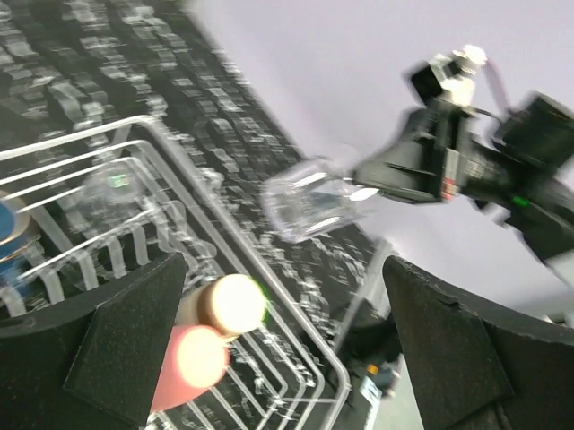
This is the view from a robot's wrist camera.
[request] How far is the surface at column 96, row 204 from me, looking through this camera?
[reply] 37cm
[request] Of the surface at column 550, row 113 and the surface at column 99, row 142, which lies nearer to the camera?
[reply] the surface at column 550, row 113
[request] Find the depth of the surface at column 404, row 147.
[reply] 34cm
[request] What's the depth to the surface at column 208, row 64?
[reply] 70cm
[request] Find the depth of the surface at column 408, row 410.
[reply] 64cm
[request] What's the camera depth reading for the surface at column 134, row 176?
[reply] 38cm
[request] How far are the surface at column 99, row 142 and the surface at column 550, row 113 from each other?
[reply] 52cm
